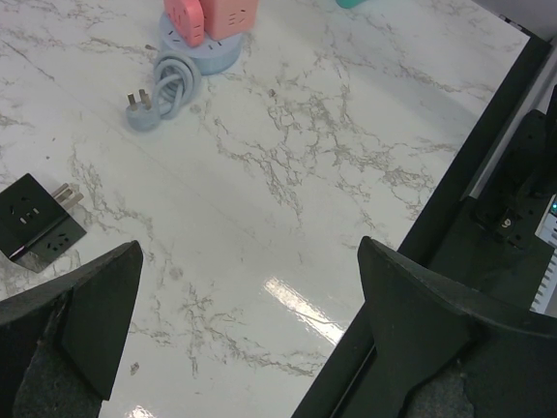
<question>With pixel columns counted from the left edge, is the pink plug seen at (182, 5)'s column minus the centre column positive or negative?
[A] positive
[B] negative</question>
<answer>[B]</answer>
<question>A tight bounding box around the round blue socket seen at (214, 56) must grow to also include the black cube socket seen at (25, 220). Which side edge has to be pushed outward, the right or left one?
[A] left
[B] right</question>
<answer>[A]</answer>
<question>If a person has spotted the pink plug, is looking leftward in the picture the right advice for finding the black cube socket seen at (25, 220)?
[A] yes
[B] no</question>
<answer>[A]</answer>
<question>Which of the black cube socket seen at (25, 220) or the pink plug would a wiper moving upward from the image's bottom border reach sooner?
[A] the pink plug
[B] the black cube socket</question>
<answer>[B]</answer>
